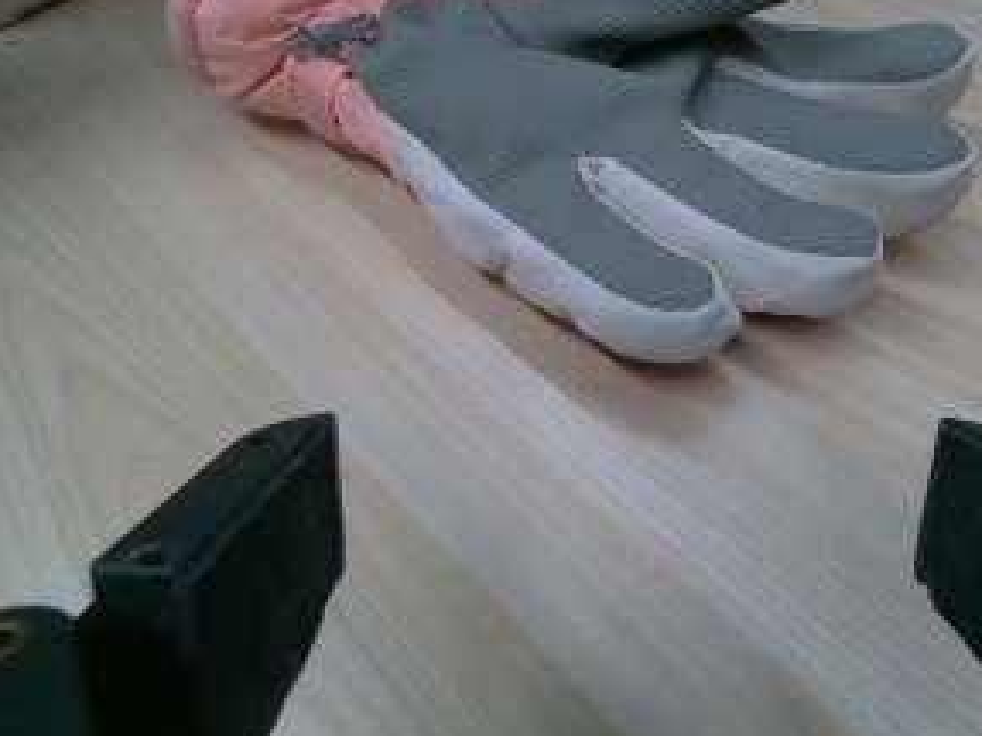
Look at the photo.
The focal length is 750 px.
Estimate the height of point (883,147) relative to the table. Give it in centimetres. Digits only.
2.6

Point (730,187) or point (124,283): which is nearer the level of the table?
point (124,283)

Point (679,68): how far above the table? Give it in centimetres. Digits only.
3.1

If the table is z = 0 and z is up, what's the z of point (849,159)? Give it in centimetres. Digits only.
2.6

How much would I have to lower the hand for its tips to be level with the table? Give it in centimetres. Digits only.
3.9

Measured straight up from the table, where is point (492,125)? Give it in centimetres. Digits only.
3.0

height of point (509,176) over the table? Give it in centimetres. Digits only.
2.4

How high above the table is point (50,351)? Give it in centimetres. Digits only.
0.0

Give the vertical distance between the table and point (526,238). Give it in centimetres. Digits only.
2.1

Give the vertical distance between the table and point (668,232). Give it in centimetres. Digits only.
2.1

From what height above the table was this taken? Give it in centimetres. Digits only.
13.7

